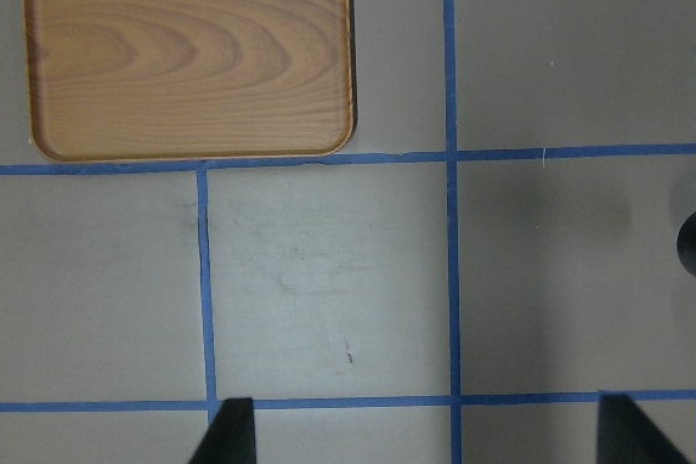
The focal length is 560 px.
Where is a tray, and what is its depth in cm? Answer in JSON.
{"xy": [187, 35], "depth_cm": 53.2}
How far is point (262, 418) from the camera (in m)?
0.56
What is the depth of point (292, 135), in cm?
53.6
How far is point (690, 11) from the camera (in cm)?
52.2
